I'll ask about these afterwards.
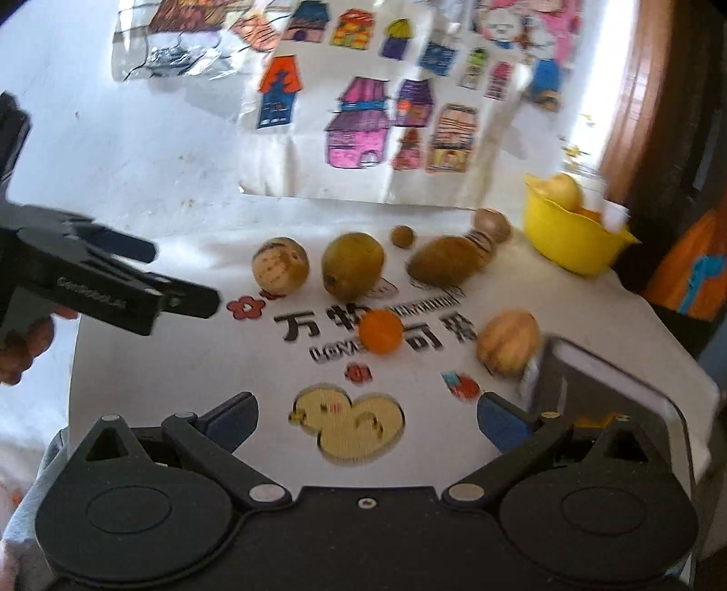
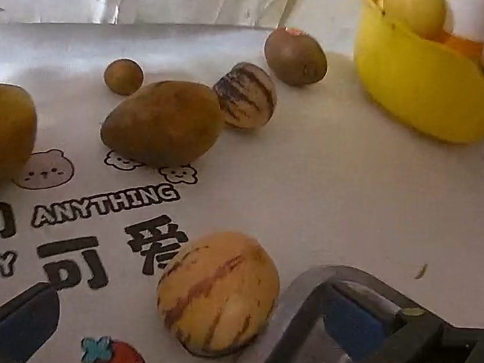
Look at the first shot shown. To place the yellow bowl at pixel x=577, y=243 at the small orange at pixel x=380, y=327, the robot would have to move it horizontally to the left in the image.
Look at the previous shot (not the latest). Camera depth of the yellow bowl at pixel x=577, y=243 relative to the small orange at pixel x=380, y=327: farther.
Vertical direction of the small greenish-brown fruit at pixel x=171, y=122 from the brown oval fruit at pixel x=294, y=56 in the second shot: down
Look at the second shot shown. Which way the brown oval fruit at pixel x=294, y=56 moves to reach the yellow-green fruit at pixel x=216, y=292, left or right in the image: left.
